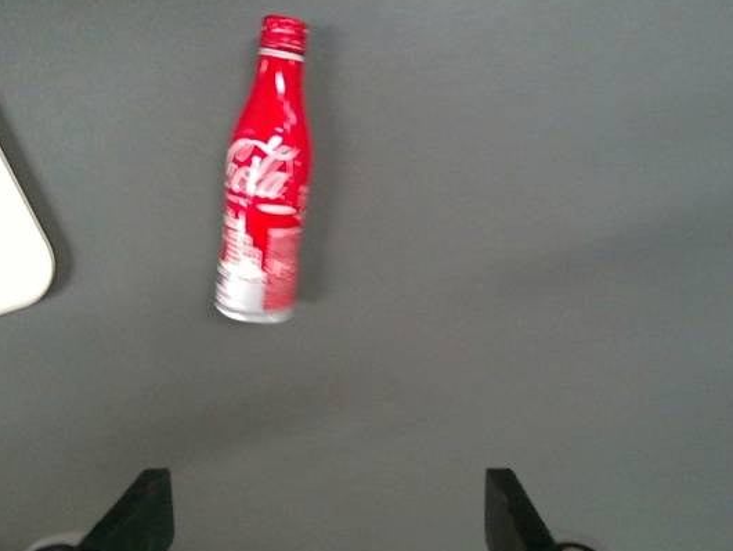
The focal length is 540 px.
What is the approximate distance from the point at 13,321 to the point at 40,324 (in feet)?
0.064

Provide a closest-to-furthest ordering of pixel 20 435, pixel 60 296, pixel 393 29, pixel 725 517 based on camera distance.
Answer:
pixel 393 29, pixel 60 296, pixel 20 435, pixel 725 517

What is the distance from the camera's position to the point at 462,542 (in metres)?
0.474

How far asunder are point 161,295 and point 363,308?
150mm

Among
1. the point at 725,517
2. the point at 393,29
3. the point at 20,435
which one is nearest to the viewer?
the point at 393,29

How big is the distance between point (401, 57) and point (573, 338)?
9.91 inches

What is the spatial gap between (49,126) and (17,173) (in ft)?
0.131

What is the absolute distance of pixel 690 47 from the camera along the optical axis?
376 millimetres

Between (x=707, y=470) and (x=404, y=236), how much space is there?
0.358 meters

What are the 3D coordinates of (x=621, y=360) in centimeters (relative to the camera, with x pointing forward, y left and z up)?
(43.8, -21.0, -7.0)

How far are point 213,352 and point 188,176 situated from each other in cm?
13.2

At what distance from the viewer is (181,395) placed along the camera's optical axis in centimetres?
41.0

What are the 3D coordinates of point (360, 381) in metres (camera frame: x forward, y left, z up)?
(0.421, 0.005, -0.084)

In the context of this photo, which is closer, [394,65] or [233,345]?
[394,65]

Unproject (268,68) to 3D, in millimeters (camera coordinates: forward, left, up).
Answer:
(316, 57, 121)

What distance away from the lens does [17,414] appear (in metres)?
0.402

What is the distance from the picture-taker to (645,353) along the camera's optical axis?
43.9 cm

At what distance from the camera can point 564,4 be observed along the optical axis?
14.22 inches

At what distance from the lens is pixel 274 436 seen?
428mm

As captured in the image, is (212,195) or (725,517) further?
(725,517)

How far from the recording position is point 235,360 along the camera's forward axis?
16.03 inches

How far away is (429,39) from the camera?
1.178 feet

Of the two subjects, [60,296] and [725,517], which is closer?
[60,296]
